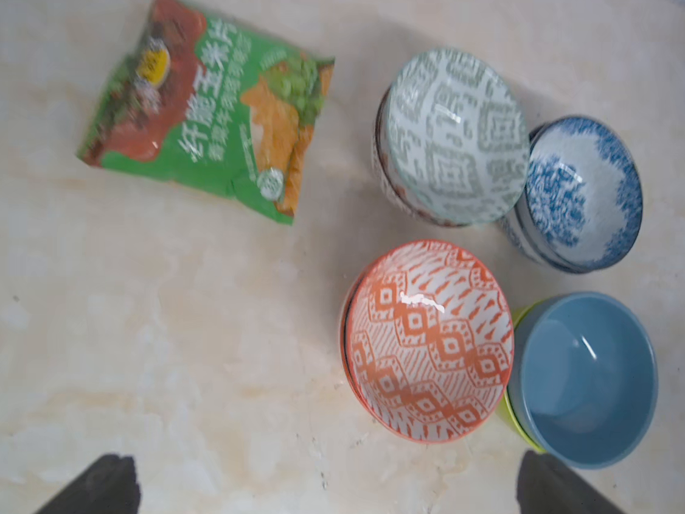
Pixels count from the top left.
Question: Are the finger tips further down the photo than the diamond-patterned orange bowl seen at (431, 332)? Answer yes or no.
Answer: yes

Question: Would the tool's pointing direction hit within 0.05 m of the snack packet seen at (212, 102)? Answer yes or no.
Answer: no

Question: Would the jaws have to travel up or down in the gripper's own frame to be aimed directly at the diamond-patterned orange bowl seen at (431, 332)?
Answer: down

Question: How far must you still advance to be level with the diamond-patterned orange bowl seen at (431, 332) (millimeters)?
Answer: 159 mm

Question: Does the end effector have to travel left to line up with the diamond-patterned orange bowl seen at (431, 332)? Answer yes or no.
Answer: no

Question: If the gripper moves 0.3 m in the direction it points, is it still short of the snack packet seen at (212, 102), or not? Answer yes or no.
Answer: no

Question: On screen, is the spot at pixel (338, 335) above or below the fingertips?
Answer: above

